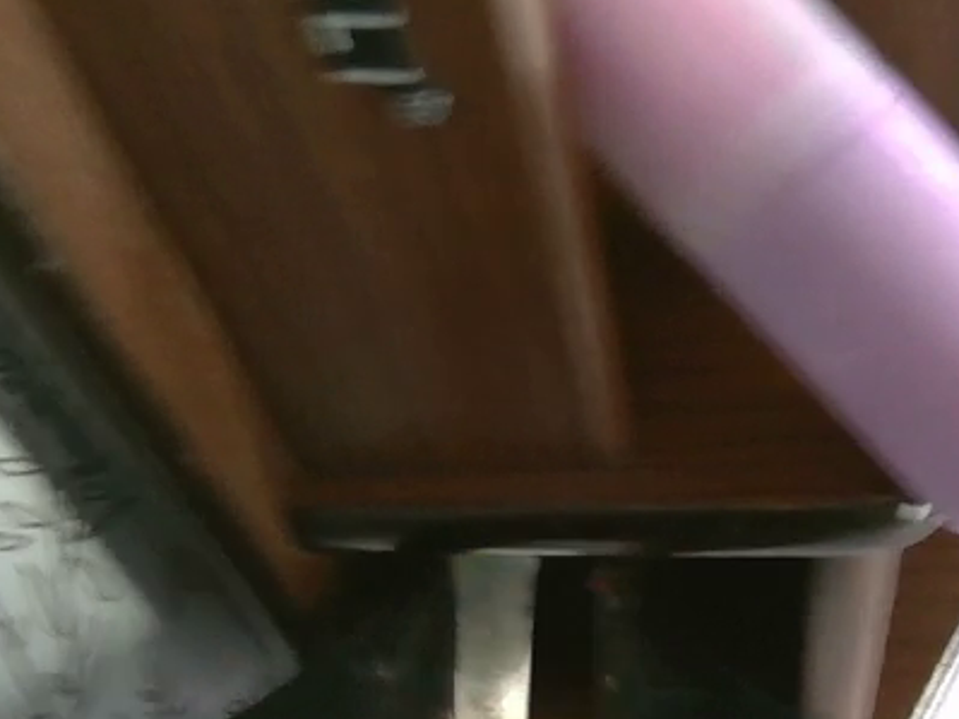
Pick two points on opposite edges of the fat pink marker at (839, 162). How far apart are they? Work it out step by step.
Actual size ≈ 2.1 cm
Endpoints: (712, 281), (913, 95)
Size in the image = √((913 - 712)² + (281 - 95)²) = 274 px
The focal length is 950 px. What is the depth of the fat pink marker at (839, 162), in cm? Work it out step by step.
Distance from the camera = focal length × actual size / size in the image = 950 × 2.1 / 274 = 7.3 cm
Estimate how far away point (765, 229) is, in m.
0.077
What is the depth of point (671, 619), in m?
0.116
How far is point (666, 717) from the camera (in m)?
0.085
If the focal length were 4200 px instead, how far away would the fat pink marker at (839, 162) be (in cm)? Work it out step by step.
Distance from the camera = focal length × actual size / size in the image = 4200 × 2.1 / 274 = 32.2 cm
